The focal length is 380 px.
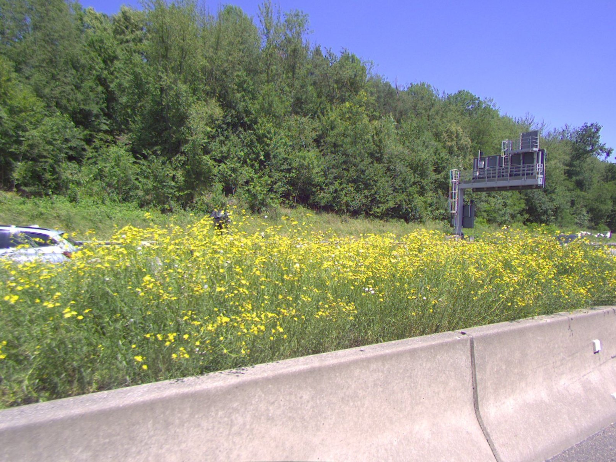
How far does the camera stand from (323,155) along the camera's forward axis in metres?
39.6

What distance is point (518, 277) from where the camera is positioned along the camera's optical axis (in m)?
3.26

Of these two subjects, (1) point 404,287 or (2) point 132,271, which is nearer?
(2) point 132,271

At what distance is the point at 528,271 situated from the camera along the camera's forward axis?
11.7ft

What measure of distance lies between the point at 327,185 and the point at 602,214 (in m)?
73.8

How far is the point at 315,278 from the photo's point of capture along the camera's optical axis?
2.64 metres

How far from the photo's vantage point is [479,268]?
3.32 metres

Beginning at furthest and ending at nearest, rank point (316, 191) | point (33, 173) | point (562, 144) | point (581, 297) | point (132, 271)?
point (562, 144) > point (316, 191) > point (33, 173) > point (581, 297) > point (132, 271)

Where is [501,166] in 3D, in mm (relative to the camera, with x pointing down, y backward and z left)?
(-6046, -37780, -18759)

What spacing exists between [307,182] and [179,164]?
42.7 ft

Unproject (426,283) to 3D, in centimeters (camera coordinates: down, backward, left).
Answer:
(37, -287, -88)

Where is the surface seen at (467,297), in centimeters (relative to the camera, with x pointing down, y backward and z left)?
(50, -305, -126)

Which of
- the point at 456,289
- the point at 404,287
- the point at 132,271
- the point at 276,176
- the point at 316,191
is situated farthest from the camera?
the point at 316,191

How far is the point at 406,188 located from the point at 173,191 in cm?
2549

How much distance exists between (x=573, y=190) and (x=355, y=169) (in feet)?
184

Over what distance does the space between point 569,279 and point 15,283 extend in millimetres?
8894

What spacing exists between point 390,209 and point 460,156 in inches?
811

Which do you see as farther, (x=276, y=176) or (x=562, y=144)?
(x=562, y=144)

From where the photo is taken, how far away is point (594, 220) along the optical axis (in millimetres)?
78464

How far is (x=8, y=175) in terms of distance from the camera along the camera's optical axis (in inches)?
1043

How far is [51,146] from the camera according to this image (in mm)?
26927

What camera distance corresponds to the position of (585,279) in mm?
3949

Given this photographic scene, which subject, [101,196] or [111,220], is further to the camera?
[101,196]
